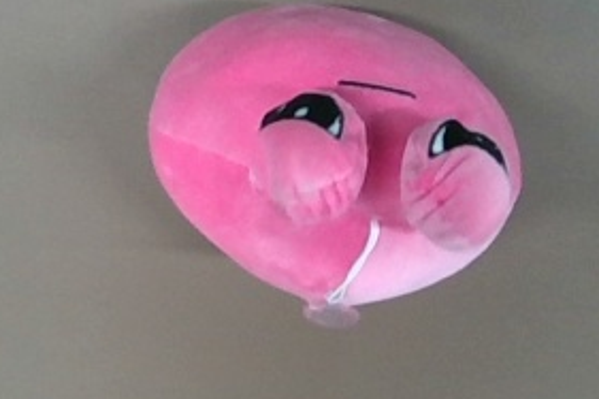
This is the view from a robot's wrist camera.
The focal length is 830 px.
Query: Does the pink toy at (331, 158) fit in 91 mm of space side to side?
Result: no
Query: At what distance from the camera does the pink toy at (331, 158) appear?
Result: 310 mm
